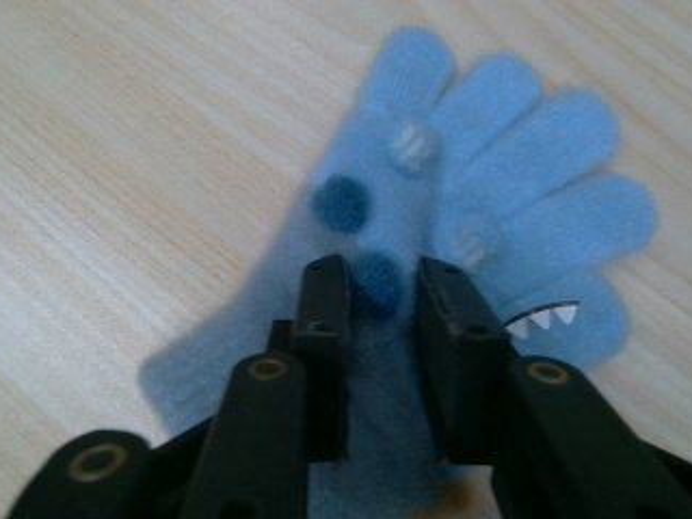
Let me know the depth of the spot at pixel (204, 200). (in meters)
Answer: ~0.118 m
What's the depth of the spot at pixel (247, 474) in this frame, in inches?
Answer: ~1.9 in
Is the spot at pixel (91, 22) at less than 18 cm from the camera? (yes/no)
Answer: Yes
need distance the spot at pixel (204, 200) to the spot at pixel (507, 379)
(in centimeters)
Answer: ~8.4 cm
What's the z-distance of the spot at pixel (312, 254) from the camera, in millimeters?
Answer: ~110 mm
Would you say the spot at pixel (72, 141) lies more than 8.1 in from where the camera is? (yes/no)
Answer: No
